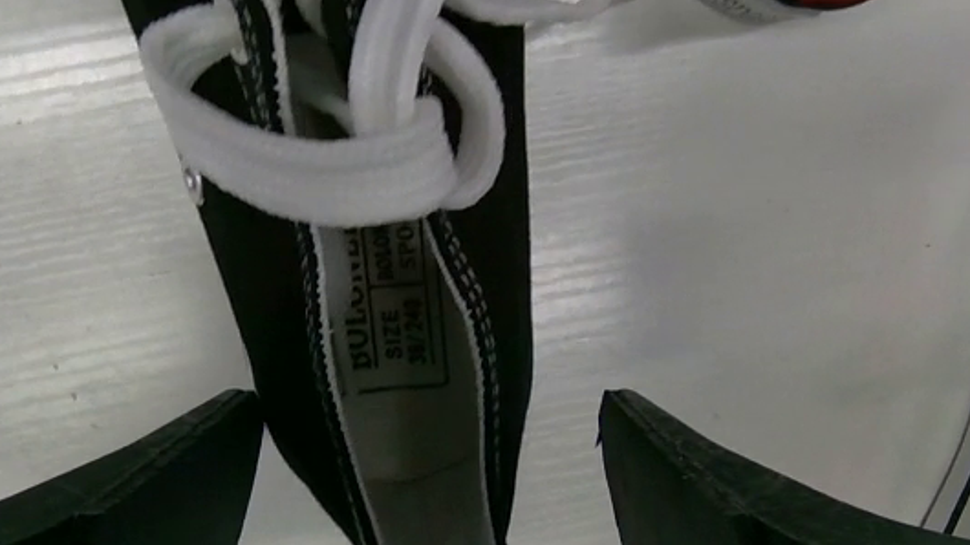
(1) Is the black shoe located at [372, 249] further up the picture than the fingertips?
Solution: Yes.
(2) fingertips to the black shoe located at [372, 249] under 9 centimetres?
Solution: Yes.
